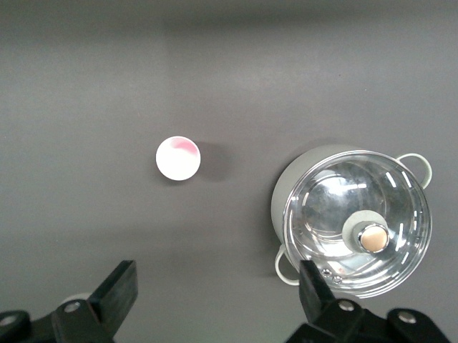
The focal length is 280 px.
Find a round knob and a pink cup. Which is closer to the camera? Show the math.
Round knob: at (373, 236), depth ~ 38.7 cm
Pink cup: at (179, 158), depth ~ 49.6 cm
Compare the depths: 38.7 < 49.6
Answer: round knob
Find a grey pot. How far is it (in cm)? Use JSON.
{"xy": [285, 208], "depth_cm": 44.5}
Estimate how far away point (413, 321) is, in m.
0.09
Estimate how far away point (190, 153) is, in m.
0.49
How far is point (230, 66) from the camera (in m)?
0.54
